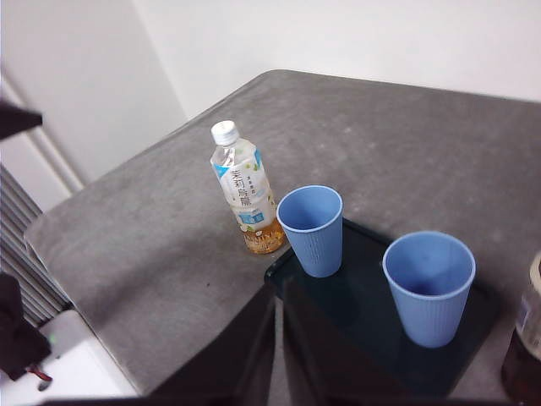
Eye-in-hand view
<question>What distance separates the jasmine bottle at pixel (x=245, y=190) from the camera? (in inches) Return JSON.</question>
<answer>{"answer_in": 19.7}</answer>
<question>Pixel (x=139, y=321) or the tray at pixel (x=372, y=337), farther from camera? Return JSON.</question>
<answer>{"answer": "pixel (x=139, y=321)"}</answer>
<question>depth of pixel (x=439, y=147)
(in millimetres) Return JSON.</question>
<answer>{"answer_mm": 660}</answer>
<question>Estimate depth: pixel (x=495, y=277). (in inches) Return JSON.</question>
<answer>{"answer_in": 18.1}</answer>
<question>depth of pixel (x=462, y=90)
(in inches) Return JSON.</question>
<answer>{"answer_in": 30.2}</answer>
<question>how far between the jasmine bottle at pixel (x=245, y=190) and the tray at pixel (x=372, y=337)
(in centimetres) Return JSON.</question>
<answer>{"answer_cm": 23.6}</answer>
